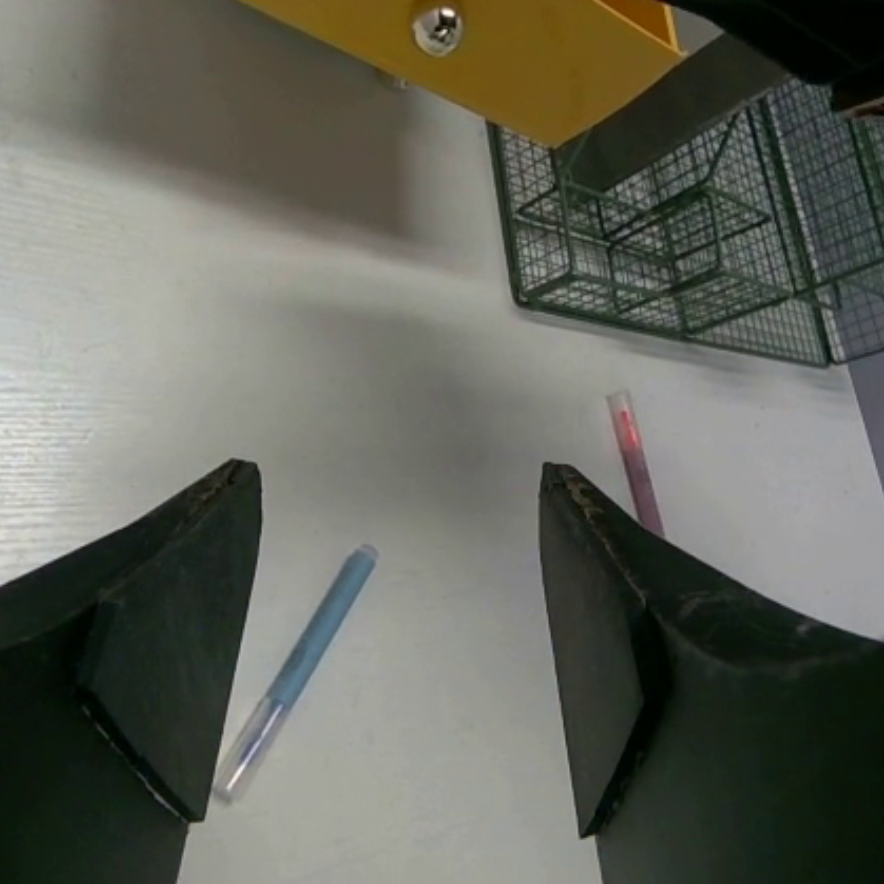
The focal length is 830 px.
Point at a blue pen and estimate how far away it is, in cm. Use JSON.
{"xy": [258, 735], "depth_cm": 33.1}
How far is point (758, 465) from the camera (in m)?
0.630
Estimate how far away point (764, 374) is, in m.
0.675
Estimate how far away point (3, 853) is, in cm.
6.6
